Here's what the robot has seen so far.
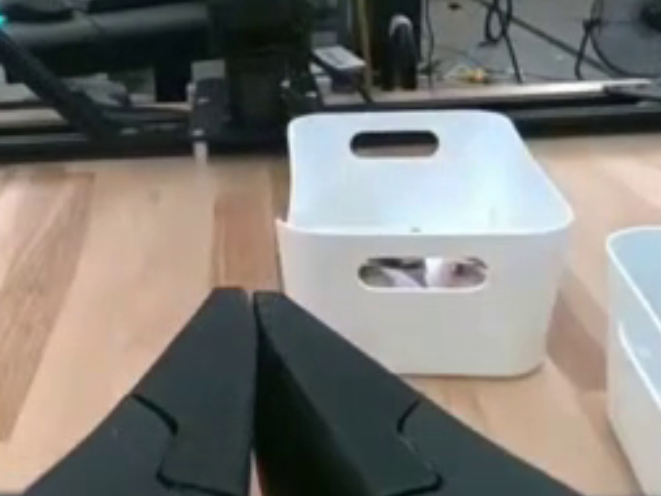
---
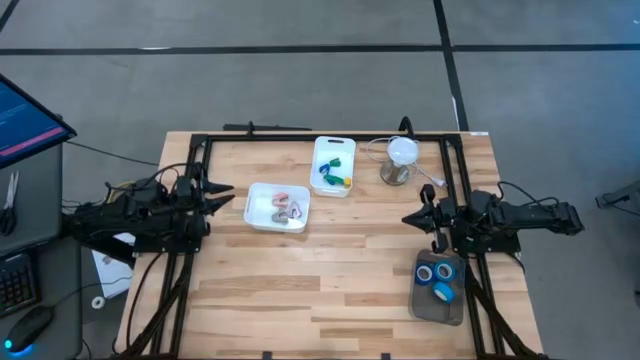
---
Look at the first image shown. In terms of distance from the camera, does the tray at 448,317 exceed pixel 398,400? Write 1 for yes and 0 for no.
1
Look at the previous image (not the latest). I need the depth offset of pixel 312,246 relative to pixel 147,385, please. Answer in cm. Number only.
32.5
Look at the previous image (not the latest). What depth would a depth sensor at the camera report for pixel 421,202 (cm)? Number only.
57.7
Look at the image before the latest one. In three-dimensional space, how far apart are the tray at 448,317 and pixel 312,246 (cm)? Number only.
7.2
